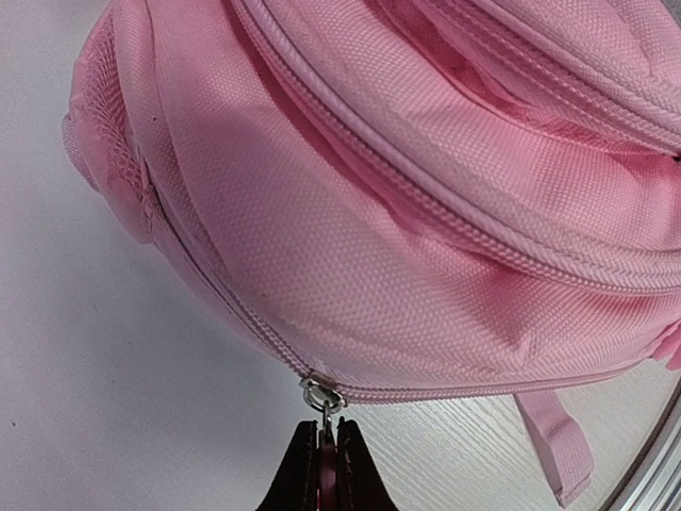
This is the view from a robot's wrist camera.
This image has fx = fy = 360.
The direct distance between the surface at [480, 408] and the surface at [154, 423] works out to 17.1 centimeters.
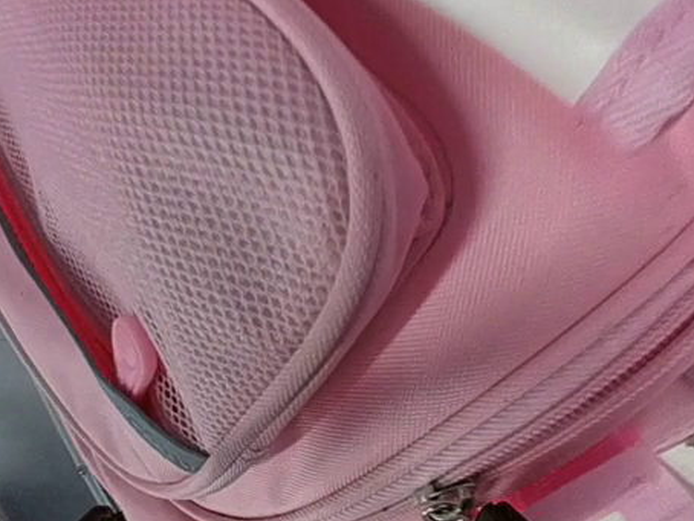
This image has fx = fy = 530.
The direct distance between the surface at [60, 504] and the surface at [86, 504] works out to 8.1 centimeters.
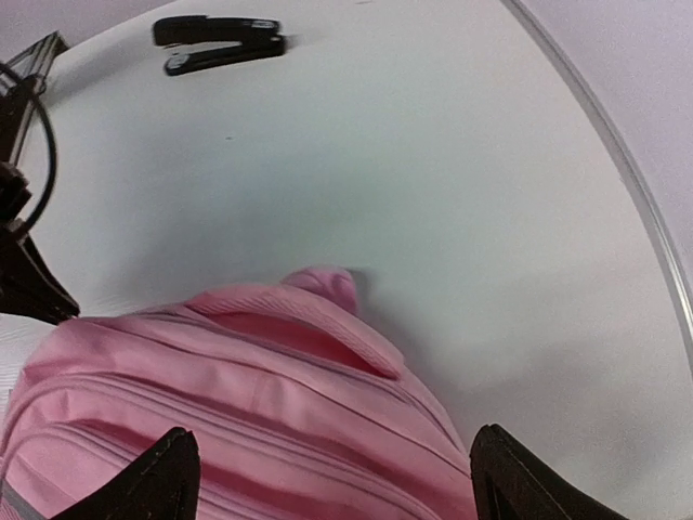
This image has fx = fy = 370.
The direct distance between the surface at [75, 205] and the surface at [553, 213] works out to 47.9 centimeters.
